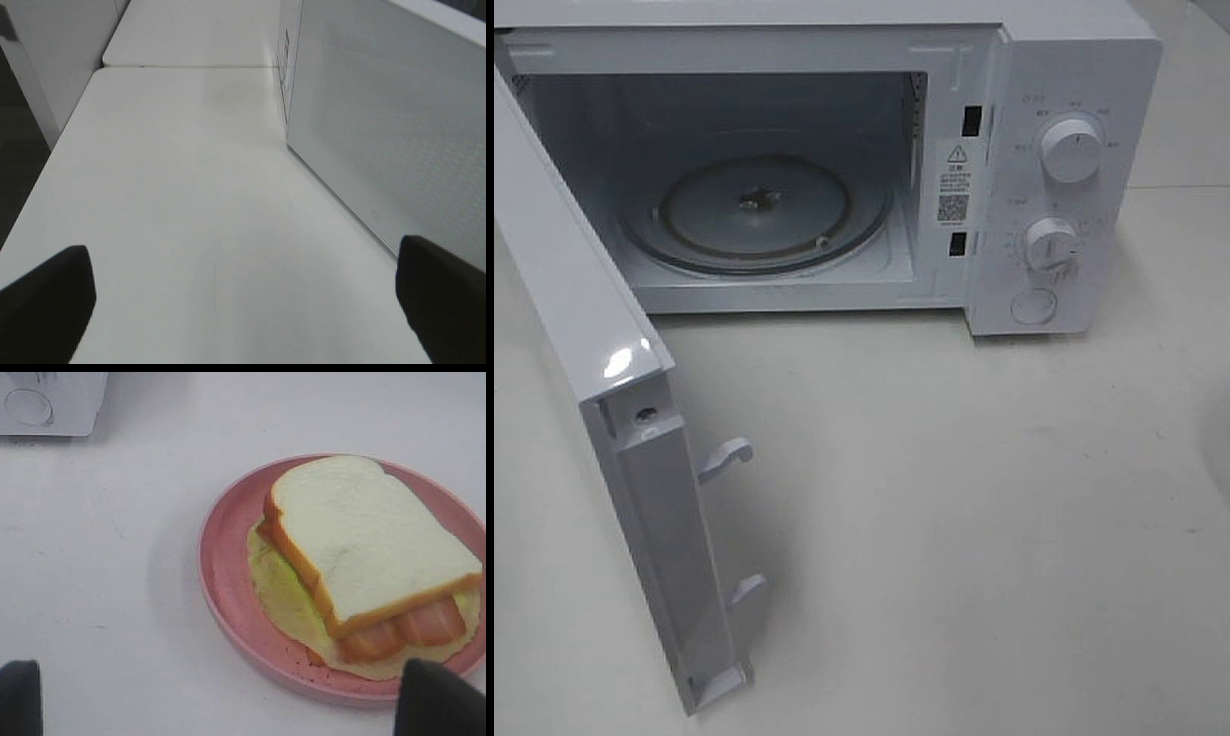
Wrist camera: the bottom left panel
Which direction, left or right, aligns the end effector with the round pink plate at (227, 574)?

right

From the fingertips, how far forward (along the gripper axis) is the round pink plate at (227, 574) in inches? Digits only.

11.8

